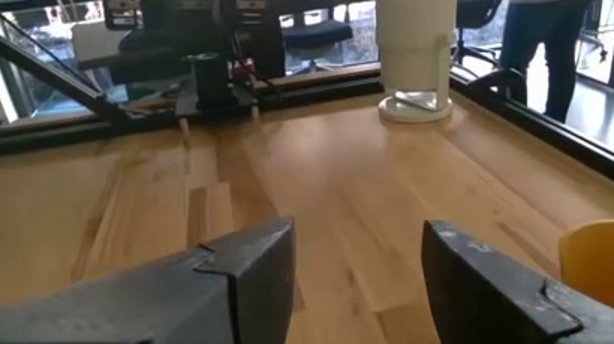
1. what is distance of the point at (586, 81) to the camera
Answer in millimetres.
3182 millimeters
2. What's the straight distance from the point at (586, 81) over to the point at (604, 109) in millimetres?
512 millimeters
3. what is distance of the point at (604, 109) to the camera
Answer in millimetres.
2758 millimeters
4. Please tell me the depth of the point at (400, 72) as seen from the camera. Answer in millimetres.
636 millimeters
5. Measured from the camera, is the point at (536, 17) farther than the point at (312, 226)?
yes
6. How far do you reckon the point at (312, 226) is from the point at (355, 109) in millimetres?
307 millimeters
